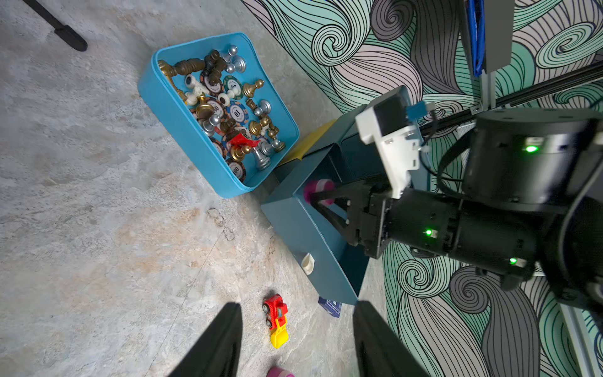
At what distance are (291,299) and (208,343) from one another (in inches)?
13.65

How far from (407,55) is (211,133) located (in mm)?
572

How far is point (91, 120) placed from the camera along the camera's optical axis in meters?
0.224

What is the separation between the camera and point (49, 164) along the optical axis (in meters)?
0.196

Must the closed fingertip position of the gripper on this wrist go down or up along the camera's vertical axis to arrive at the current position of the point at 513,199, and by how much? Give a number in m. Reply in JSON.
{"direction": "up", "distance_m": 0.045}

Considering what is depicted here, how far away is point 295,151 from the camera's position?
0.402 m

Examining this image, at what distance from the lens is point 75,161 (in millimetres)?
209

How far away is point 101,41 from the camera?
0.244 m

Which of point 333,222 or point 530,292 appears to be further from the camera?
point 530,292

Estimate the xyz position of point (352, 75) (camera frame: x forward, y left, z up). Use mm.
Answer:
(635, -167, 328)

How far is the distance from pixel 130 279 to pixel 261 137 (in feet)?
0.905

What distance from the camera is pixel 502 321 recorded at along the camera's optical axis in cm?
57.6

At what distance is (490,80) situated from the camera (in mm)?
600

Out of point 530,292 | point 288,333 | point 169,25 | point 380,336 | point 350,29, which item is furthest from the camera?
point 530,292

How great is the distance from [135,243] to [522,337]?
0.877m

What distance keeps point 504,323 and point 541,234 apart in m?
0.631

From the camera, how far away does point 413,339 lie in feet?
2.273

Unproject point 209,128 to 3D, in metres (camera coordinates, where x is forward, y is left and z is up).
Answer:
(0.304, 0.126, 0.085)

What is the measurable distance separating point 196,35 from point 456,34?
0.602 m

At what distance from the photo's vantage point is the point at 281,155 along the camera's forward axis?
37.1 centimetres

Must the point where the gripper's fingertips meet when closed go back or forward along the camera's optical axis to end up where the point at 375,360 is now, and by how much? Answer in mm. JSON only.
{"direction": "back", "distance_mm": 24}

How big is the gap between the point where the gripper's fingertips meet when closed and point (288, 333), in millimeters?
327

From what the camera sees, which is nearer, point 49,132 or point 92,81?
point 49,132

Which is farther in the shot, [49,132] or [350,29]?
[350,29]

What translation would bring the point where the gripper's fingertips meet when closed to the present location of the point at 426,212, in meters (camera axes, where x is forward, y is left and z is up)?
(0.114, -0.127, 0.031)

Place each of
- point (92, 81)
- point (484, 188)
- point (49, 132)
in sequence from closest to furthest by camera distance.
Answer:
point (484, 188)
point (49, 132)
point (92, 81)

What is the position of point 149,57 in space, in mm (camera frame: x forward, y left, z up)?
(280, 196, 167)
